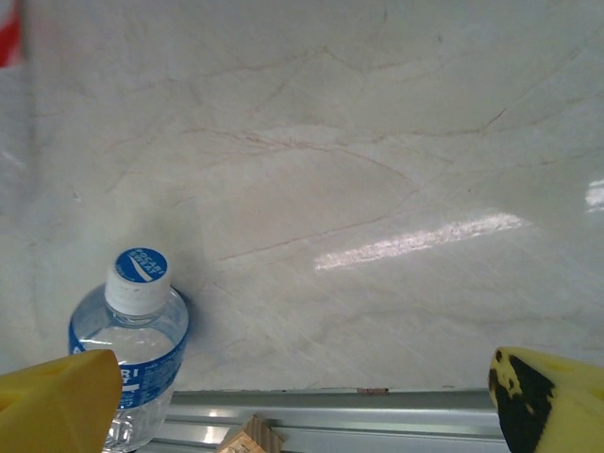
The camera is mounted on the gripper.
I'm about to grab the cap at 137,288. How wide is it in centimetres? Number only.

3

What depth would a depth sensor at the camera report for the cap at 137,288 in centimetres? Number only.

18

